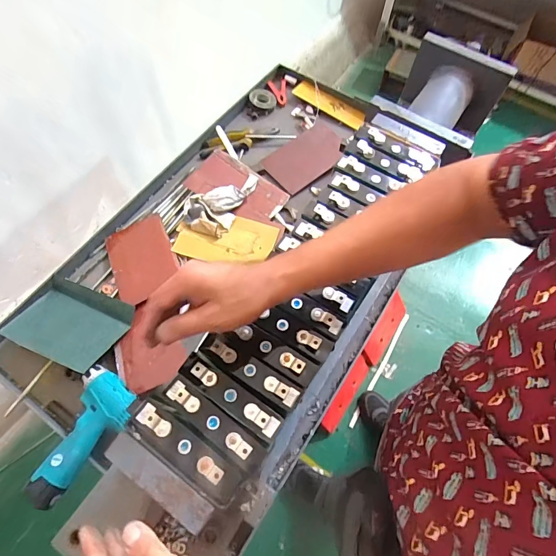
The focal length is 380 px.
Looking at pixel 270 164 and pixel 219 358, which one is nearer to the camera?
pixel 219 358

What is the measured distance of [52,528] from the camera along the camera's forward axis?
1378 mm

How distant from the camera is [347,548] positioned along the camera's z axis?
66.4 centimetres

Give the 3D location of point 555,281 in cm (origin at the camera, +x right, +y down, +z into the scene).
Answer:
(17.3, 0.2, 23.3)

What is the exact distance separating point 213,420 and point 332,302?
7.83 inches

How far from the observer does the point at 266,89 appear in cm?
103.7

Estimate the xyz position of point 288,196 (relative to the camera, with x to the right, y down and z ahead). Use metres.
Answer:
(0.025, -0.197, 0.891)

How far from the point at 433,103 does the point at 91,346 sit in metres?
0.86

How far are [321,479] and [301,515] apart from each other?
11.9 centimetres

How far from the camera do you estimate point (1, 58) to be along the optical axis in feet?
2.79

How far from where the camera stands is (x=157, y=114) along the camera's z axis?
1.36 meters

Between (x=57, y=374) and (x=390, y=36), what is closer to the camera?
(x=57, y=374)

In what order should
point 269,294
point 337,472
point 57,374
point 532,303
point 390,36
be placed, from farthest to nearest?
point 390,36, point 337,472, point 57,374, point 269,294, point 532,303

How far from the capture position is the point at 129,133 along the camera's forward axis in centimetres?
129.2

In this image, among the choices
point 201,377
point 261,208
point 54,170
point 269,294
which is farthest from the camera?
point 54,170

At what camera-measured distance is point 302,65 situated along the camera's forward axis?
6.832 feet

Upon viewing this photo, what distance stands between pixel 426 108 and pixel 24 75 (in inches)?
38.17

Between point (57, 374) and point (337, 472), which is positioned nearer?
point (57, 374)

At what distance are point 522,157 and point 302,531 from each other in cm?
125.5

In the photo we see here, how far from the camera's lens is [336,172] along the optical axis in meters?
0.58

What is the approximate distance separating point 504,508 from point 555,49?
106.66 inches

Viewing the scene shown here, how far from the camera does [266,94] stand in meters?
1.03

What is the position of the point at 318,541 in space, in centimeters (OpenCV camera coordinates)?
(12.5, 80.8, 118.6)
